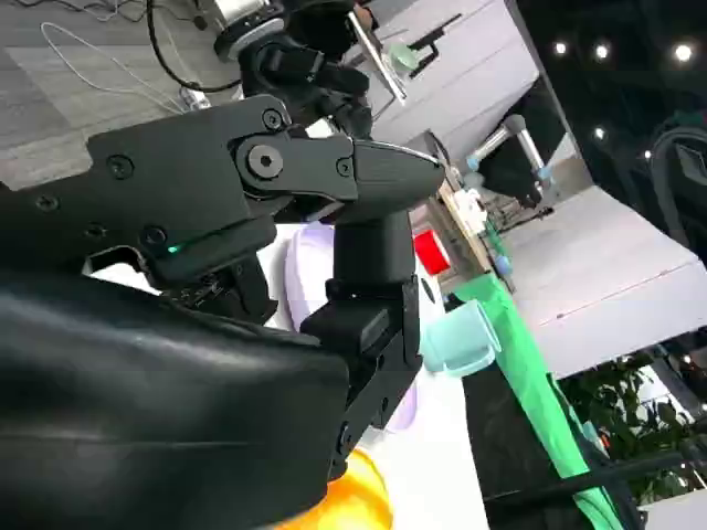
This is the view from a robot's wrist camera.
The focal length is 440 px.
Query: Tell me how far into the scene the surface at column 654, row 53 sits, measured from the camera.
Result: 10.4 ft
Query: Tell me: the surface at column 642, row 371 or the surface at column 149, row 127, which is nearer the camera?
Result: The surface at column 149, row 127
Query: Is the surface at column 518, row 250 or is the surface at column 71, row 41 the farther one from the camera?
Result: The surface at column 518, row 250
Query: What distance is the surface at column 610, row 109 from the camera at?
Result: 12.8 ft
